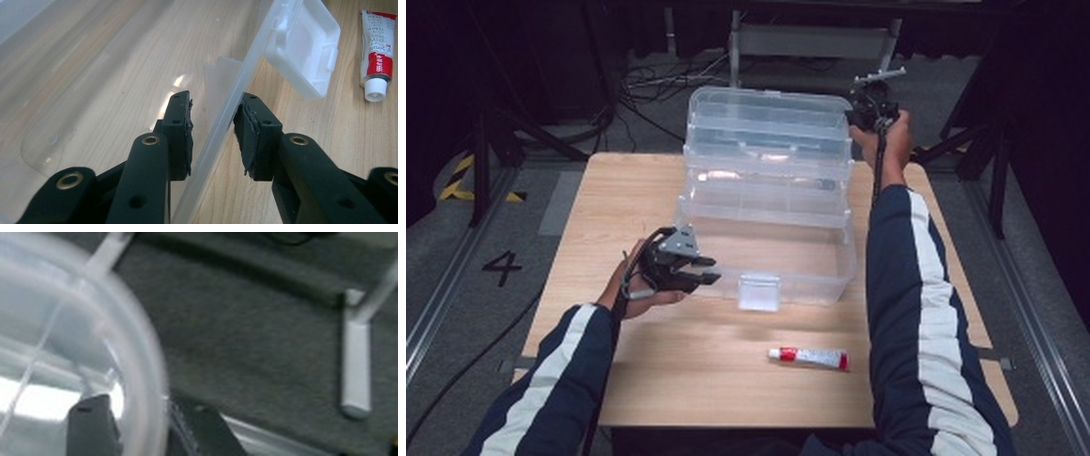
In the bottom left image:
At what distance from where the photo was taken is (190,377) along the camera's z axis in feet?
4.187

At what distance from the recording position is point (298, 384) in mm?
1373

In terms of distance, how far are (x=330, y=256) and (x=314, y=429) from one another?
0.757 metres

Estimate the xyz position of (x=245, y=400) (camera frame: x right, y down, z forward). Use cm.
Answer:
(11.2, 14.2, 128.1)

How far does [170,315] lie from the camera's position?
140.9 cm

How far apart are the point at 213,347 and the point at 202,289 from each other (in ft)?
0.742

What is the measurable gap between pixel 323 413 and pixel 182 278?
0.558 m

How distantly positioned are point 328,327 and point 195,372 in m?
0.483

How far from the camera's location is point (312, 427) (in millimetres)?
1286

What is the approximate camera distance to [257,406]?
4.189ft

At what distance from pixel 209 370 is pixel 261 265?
0.522m

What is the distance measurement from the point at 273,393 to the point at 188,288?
1.345 feet

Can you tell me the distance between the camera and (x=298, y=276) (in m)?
1.701

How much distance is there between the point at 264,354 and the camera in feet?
4.626

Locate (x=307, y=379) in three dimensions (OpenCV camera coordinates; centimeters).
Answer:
(27.9, 9.8, 139.5)

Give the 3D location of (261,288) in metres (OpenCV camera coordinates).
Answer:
(0.181, -0.166, 1.612)

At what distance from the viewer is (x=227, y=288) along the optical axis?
5.134 feet

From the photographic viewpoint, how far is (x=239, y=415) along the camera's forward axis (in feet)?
4.068
